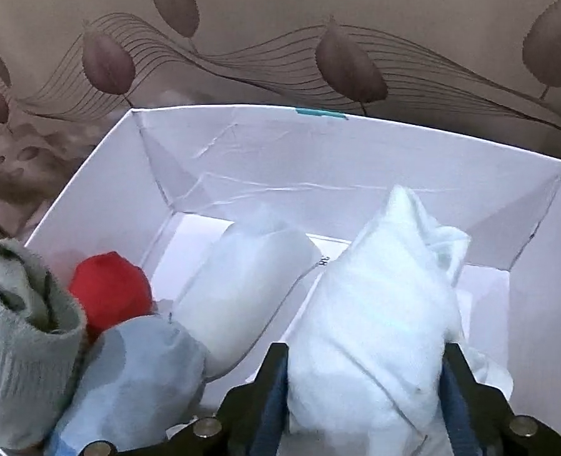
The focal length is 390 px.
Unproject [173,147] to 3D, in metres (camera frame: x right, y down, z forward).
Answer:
(-0.079, -0.058, 0.269)

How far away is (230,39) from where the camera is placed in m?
0.287

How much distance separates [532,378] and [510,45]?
199 mm

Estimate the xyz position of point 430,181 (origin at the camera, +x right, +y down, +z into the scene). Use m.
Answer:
(0.089, -0.029, 0.217)

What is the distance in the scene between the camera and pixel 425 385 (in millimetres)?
89

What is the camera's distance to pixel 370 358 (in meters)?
0.091

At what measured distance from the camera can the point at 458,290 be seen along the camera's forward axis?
0.815 ft

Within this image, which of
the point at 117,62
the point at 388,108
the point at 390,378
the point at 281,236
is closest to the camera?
the point at 390,378

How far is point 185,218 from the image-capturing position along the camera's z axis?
327 millimetres

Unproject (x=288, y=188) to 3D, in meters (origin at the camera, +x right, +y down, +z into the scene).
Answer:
(0.005, -0.027, 0.266)

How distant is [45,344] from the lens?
12.1 centimetres

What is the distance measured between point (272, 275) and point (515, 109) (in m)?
0.204

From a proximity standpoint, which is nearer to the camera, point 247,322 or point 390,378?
point 390,378

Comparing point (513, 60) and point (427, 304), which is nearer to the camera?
point (427, 304)

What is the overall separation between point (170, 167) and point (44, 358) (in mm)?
189

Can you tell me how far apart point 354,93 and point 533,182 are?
157mm

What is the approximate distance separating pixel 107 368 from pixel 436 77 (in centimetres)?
25.9

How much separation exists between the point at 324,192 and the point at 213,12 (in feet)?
0.551

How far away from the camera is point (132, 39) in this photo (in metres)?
0.342

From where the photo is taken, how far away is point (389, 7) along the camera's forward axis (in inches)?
7.91

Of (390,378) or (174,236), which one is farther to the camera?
(174,236)

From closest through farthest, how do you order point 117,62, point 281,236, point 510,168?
1. point 510,168
2. point 281,236
3. point 117,62

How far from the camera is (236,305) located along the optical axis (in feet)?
0.709
